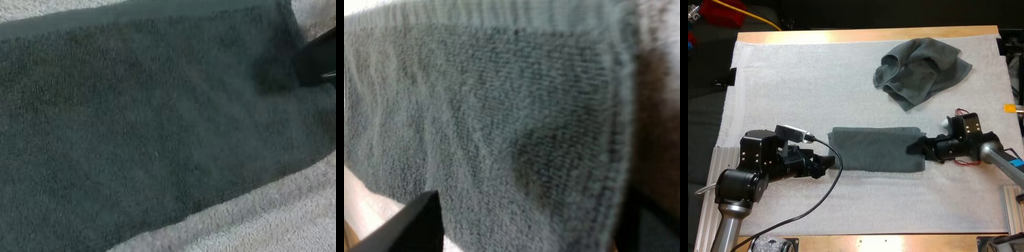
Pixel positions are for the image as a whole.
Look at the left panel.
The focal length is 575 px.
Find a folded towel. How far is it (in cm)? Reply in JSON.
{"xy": [90, 114], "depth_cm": 33.4}
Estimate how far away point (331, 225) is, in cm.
39.4
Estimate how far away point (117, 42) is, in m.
0.353
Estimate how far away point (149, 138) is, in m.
0.345
